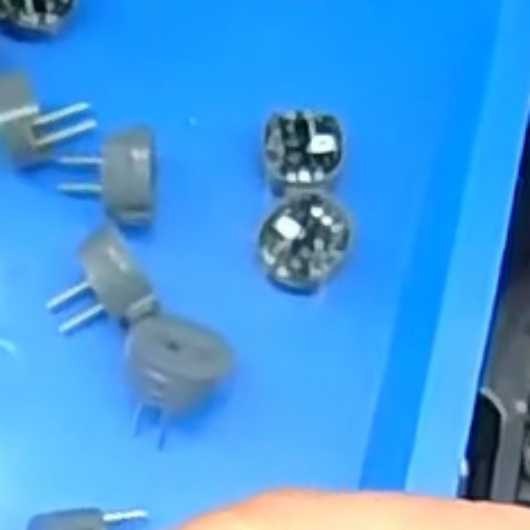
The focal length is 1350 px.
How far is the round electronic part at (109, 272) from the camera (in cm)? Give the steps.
Edge pixels: (47, 309), (138, 261)
Physical size ~ 2.9 cm
Size in pixels = sqrt((138 - 47)**2 + (309 - 261)**2) = 103 px
Depth = focal length * physical size / size in pixels = 1350 * 2.9 / 103 = 38.0 cm
